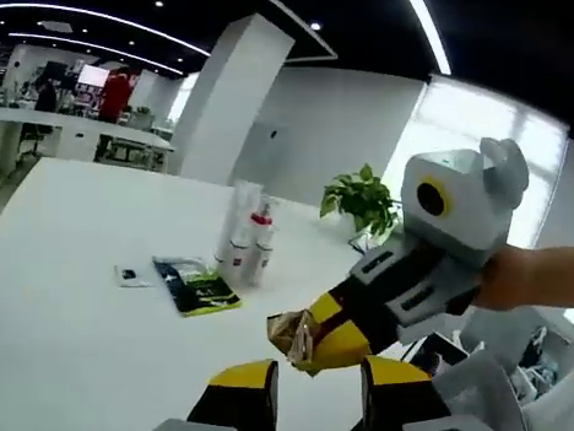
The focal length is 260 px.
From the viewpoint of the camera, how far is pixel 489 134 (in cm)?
194.8

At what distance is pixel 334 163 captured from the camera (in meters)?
2.978

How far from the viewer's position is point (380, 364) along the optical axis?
0.087 metres

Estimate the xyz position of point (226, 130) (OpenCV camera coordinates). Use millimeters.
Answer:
(-721, -993, 2876)

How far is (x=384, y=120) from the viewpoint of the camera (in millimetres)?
2679

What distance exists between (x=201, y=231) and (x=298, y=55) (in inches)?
148.36

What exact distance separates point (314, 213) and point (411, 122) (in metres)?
1.781

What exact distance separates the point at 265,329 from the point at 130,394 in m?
0.237

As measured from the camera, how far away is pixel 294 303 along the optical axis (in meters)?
0.490

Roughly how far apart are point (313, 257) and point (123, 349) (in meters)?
0.640

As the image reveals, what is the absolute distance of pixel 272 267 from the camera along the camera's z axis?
0.620 meters

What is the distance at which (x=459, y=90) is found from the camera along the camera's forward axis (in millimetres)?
2169

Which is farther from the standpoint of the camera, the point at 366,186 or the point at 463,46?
the point at 463,46

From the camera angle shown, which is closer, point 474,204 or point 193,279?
point 474,204

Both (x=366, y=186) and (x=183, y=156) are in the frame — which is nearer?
(x=366, y=186)

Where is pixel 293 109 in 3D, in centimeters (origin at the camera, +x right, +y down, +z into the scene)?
(6.7, -150.0, 347.5)

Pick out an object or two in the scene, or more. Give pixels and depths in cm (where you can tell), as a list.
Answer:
- potted plant (359, 195): 117.5 cm
- small clear sachet (130, 278)
- gold sachet (287, 338): 14.2 cm
- green packet (196, 287): 41.0 cm

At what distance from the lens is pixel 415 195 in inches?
6.00
